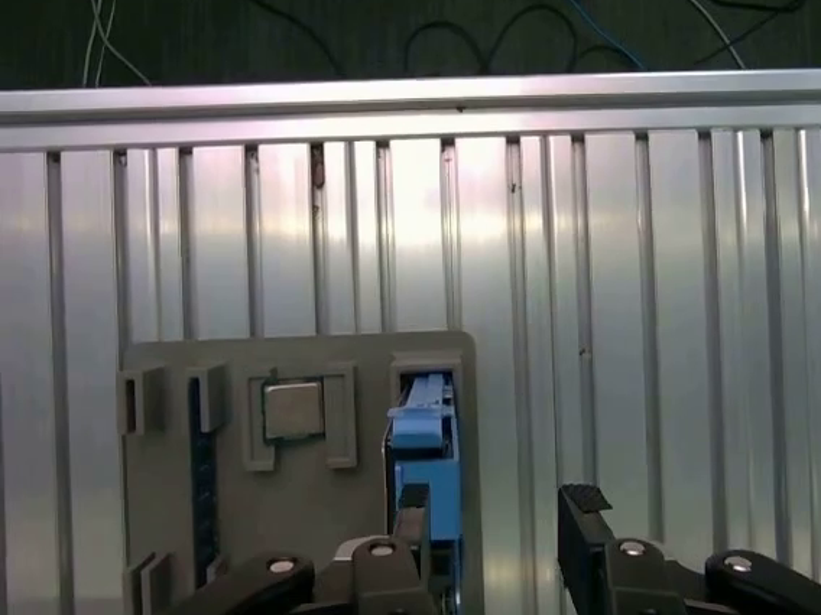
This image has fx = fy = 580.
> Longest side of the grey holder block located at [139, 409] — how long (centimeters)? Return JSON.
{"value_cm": 4}
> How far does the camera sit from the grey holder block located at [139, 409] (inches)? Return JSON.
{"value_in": 12}
